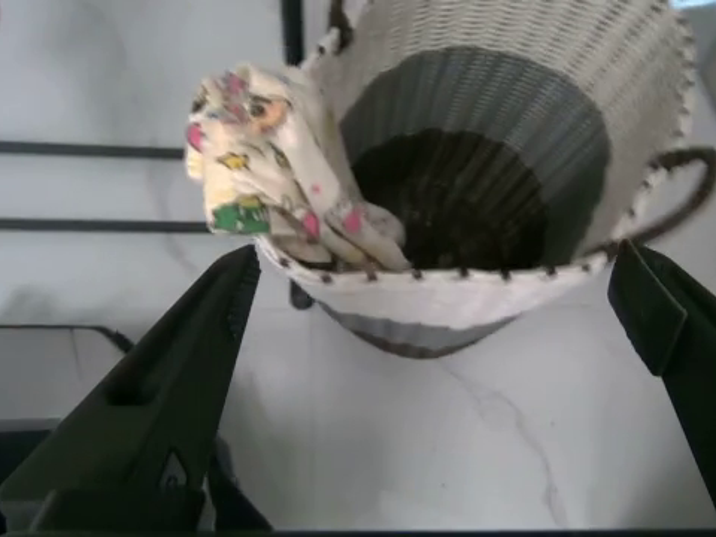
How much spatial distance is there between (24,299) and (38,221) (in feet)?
0.418

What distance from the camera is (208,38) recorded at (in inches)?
37.79

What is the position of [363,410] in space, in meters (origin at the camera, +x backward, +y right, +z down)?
(-0.758, 0.008, 0.224)

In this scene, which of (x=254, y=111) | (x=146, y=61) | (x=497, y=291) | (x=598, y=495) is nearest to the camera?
(x=254, y=111)

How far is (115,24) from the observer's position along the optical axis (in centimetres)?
94.9

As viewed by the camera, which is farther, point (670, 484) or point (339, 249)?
point (670, 484)

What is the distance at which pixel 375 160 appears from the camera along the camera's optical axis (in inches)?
29.59

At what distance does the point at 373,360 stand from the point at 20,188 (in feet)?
2.099

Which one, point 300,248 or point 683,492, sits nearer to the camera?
point 300,248

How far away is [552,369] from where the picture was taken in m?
0.797

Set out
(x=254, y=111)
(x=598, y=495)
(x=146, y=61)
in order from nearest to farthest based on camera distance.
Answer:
(x=254, y=111)
(x=598, y=495)
(x=146, y=61)

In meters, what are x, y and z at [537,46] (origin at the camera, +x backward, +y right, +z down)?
(-0.609, 0.234, -0.289)

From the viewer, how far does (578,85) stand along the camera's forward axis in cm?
63.5

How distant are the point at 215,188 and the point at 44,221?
0.607 metres

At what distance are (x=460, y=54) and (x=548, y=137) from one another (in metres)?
0.199

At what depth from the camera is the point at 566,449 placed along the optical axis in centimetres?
75.7

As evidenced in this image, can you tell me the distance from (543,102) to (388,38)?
0.934 feet

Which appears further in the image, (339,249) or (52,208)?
(52,208)

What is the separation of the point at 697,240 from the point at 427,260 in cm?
56.1

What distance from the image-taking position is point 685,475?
757 mm

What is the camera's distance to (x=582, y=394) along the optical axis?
787 millimetres

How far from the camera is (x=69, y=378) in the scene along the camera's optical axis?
19.73 inches

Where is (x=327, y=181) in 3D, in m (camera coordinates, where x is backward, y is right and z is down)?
(-0.332, -0.021, -0.059)
